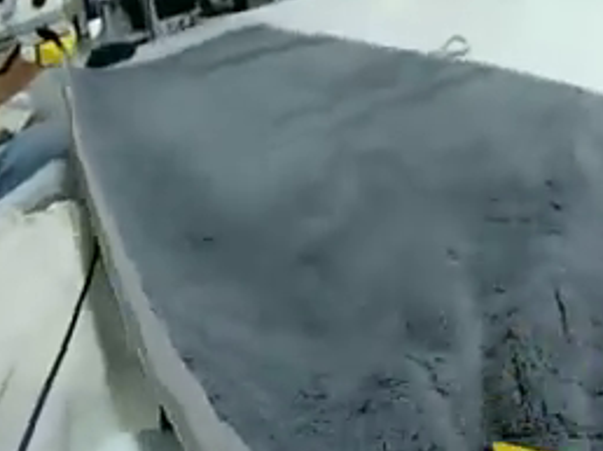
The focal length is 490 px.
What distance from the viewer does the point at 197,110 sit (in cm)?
40.4

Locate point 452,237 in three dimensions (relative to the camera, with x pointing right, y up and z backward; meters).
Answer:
(0.062, -0.005, -0.197)

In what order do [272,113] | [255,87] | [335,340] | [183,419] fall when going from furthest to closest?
[255,87] > [272,113] > [335,340] > [183,419]

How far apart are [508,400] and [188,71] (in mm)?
507

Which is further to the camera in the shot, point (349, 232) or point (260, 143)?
point (260, 143)

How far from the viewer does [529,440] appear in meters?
0.12

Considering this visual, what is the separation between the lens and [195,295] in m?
0.20

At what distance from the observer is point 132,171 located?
0.32 m

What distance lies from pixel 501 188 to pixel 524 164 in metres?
0.03

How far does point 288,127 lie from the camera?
332mm

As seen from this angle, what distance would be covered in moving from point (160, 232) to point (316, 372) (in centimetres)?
12.9

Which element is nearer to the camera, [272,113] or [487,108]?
[487,108]

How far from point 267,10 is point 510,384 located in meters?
0.91

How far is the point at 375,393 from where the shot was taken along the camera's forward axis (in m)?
0.14

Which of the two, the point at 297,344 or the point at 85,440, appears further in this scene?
the point at 85,440

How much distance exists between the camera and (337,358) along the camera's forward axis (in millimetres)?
159

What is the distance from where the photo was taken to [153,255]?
234mm

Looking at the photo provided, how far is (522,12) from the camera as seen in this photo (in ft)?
1.86

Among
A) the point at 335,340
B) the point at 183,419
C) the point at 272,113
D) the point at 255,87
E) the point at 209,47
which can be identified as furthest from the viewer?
the point at 209,47

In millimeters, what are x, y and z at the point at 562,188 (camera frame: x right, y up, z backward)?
(120, 18, -206)

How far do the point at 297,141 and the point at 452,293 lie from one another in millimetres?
170

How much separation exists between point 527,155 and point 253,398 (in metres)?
0.18

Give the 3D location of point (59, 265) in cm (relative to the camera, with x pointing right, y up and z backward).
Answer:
(-21.6, -3.4, -39.7)
